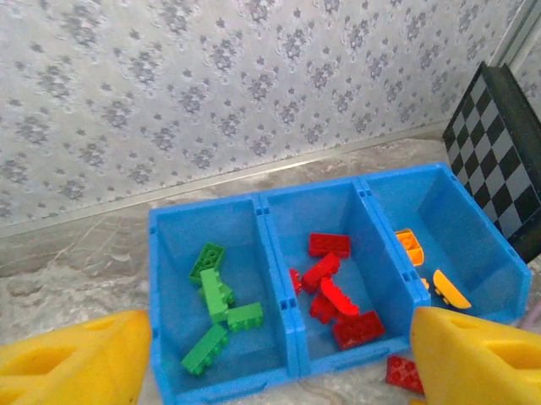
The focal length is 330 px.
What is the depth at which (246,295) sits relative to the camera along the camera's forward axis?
1.615 ft

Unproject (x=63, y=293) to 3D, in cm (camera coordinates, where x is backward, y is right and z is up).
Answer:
(-49.0, -31.4, -13.5)

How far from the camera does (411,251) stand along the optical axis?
0.498 metres

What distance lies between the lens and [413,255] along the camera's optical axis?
50.0 centimetres

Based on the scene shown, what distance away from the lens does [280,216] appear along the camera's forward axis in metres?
0.510

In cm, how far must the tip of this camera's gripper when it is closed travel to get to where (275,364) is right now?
38.4

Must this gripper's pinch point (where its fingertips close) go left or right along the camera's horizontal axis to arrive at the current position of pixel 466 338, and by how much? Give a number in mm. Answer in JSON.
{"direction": "right", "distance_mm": 39}

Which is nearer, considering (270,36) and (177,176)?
(270,36)

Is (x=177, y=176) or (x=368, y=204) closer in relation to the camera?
(x=368, y=204)

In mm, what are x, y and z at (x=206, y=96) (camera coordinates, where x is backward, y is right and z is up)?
(-536, -110, 173)

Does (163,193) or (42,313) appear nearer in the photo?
(42,313)

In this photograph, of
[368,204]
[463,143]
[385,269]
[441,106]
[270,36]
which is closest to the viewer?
[385,269]

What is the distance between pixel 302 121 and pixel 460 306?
0.414 meters

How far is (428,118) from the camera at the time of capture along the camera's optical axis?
30.86 inches

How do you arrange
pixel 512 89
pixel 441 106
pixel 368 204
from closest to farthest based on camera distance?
pixel 368 204, pixel 512 89, pixel 441 106

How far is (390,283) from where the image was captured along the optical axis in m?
0.430

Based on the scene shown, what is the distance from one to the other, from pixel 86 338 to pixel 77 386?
0.012m

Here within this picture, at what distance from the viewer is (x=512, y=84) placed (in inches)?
21.75

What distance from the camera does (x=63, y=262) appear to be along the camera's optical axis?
1.709 ft

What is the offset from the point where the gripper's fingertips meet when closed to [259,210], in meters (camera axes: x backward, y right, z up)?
(-0.367, -0.023, 0.025)

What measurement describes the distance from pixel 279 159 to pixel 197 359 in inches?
16.70

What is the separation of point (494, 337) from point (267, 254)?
0.350 metres

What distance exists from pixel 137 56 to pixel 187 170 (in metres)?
0.229

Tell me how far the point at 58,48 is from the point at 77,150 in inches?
6.37

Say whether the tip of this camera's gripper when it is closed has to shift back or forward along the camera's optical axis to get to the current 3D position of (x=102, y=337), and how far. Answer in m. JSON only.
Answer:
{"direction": "back", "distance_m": 0.020}

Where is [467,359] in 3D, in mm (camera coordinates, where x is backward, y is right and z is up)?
(-67, 39, -32)

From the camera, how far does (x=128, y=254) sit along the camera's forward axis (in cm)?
53.4
